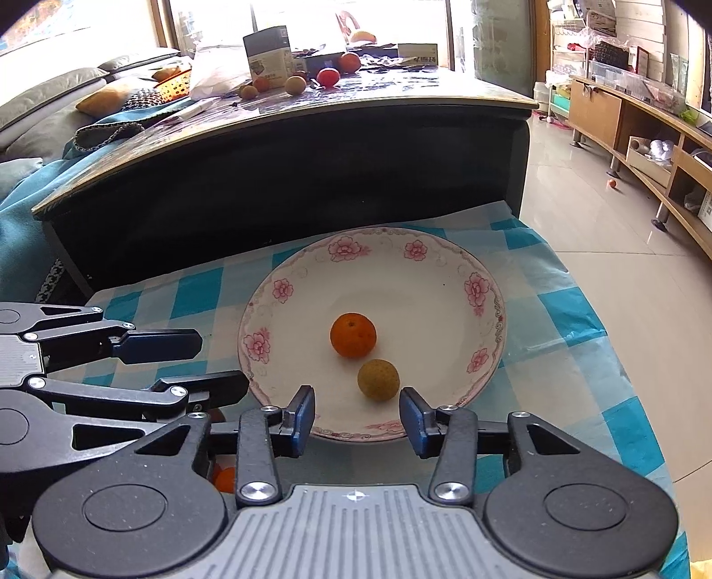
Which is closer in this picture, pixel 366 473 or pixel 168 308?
pixel 366 473

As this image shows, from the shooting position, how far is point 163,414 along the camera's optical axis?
11.0 centimetres

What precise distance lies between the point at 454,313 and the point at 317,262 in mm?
118

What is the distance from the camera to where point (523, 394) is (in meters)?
0.192

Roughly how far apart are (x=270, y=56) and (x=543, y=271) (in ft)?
1.857

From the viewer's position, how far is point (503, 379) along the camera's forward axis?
203 millimetres

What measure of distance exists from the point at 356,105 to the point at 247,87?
29.8 cm

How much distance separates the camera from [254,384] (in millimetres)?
194

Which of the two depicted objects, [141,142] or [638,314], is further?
[638,314]

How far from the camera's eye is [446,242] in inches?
9.72

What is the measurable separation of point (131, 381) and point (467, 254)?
306 mm

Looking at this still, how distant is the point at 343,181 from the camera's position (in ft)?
0.949

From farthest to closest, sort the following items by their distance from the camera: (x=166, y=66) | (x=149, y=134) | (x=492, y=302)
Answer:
(x=166, y=66) → (x=149, y=134) → (x=492, y=302)

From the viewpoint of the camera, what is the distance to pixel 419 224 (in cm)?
31.6

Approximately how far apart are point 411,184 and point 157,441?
0.291 metres

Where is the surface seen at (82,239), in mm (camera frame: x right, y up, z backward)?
(-388, 107, -335)

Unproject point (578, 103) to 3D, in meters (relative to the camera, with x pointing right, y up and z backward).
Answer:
(1.059, 1.013, -1.072)

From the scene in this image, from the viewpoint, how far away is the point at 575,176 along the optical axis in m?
1.035

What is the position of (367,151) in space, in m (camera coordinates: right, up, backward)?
(0.009, 0.145, -0.267)

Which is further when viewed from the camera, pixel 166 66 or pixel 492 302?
pixel 166 66

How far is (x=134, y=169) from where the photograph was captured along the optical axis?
26.1cm

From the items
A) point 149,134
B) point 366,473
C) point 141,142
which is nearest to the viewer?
point 366,473

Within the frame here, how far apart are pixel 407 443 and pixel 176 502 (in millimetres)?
162
